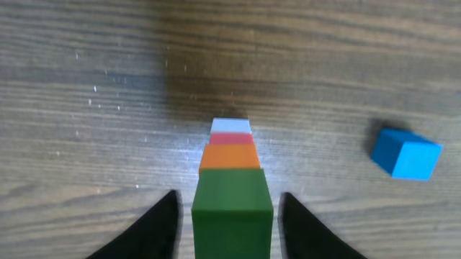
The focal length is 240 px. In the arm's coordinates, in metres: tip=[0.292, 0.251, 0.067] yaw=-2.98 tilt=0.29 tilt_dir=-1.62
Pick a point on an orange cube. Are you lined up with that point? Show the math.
Orange cube: at (230, 155)
Spot straight below the gripper: (231, 201)
Gap right in the picture ≈ 0.000 m
Gap up in the picture ≈ 0.012 m
Picture right, in the arm's axes = (cos(yaw), sin(yaw)) = (cos(-2.98), sin(-2.98)) = (-0.987, -0.161)
Picture up, in the arm's axes = (-sin(yaw), cos(yaw)) = (0.161, -0.987)
Move = gap right * picture right + gap up * picture up = 0.000 * (-0.987, -0.161) + 0.012 * (0.161, -0.987) = (0.002, -0.012) m
Goal = tip + move = (0.292, 0.251) + (0.002, -0.012) = (0.294, 0.239) m
Length of the move = sqrt(0.002^2 + (-0.012)^2) = 0.012 m
Lined up (within 0.02 m)? 0.012 < 0.02, so yes
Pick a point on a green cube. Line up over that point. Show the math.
Green cube: at (232, 208)
Spot straight below the gripper: (231, 201)
Gap right in the picture ≈ 0.001 m
Gap up in the picture ≈ 0.010 m, ignoring height (the point only appears below the landing spot because of the viewpoint)
Picture right, in the arm's axes = (cos(yaw), sin(yaw)) = (cos(-2.98), sin(-2.98)) = (-0.987, -0.161)
Picture up, in the arm's axes = (-sin(yaw), cos(yaw)) = (0.161, -0.987)
Move = gap right * picture right + gap up * picture up = 0.001 * (-0.987, -0.161) + 0.010 * (0.161, -0.987) = (0.001, -0.010) m
Goal = tip + move = (0.292, 0.251) + (0.001, -0.010) = (0.293, 0.241) m
Length of the move = sqrt(0.001^2 + (-0.010)^2) = 0.010 m
Already lined up (within 0.02 m)? 0.010 < 0.02, so yes
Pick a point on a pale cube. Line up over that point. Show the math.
Pale cube: at (230, 126)
Spot straight below the gripper: (231, 201)
Gap right in the picture ≈ -0.001 m
Gap up in the picture ≈ 0.013 m
Picture right, in the arm's axes = (cos(yaw), sin(yaw)) = (cos(-2.98), sin(-2.98)) = (-0.987, -0.161)
Picture up, in the arm's axes = (-sin(yaw), cos(yaw)) = (0.161, -0.987)
Move = gap right * picture right + gap up * picture up = -0.001 * (-0.987, -0.161) + 0.013 * (0.161, -0.987) = (0.003, -0.013) m
Goal = tip + move = (0.292, 0.251) + (0.003, -0.013) = (0.295, 0.238) m
Length of the move = sqrt(0.003^2 + (-0.013)^2) = 0.013 m
Already lined up (within 0.02 m)? 0.013 < 0.02, so yes
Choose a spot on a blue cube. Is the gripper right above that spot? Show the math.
Blue cube: at (405, 155)
Spot straight below the gripper: (231, 201)
Gap right in the picture ≈ 0.114 m
Gap up in the picture ≈ -0.008 m, ignoring height (the point only appears above the landing spot because of the viewpoint)
Picture right, in the arm's axes = (cos(yaw), sin(yaw)) = (cos(-2.98), sin(-2.98)) = (-0.987, -0.161)
Picture up, in the arm's axes = (-sin(yaw), cos(yaw)) = (0.161, -0.987)
Move = gap right * picture right + gap up * picture up = 0.114 * (-0.987, -0.161) + (-0.008) * (0.161, -0.987) = (-0.114, -0.010) m
Goal = tip + move = (0.292, 0.251) + (-0.114, -0.010) = (0.178, 0.241) m
Length of the move = sqrt((-0.114)^2 + (-0.010)^2) = 0.114 m
Lined up (within 0.02 m)? 0.114 >= 0.02, so no
